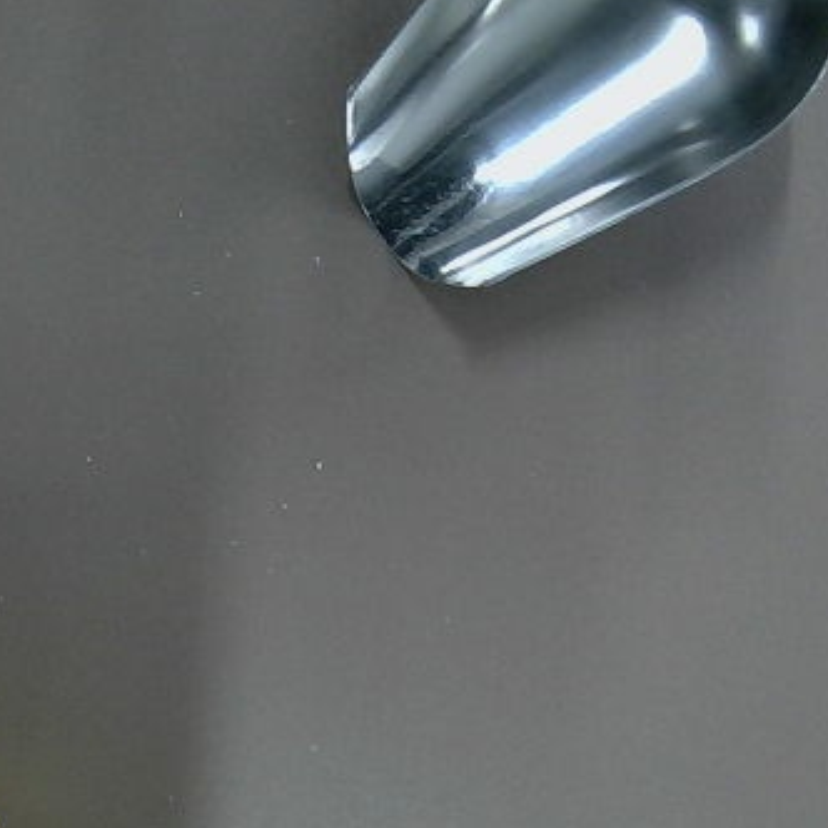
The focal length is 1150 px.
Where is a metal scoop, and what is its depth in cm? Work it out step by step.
Position in the image: (574, 76)
Edges: (347, 112), (791, 112)
Apparent span = 791 - 347 = 444 px
Actual span ~ 12.6 cm
Distance = focal length * actual span / apparent span = 1150 * 12.6 / 444 = 32.6 cm
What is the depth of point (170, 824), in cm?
35.7
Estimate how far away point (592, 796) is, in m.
0.358
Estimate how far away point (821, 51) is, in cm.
31.6
